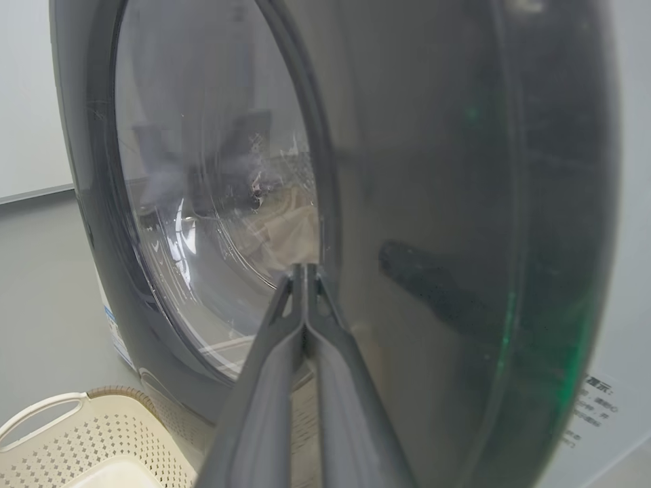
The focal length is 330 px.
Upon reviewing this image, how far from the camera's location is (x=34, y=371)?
1.748 ft

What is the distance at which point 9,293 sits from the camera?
0.671 meters

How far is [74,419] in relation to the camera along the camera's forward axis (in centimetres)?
35.8

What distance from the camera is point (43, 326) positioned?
2.043ft

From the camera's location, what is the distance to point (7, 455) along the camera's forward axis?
0.965ft

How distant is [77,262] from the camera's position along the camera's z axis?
820 millimetres

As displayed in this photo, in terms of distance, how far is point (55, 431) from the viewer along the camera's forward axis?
34.5cm
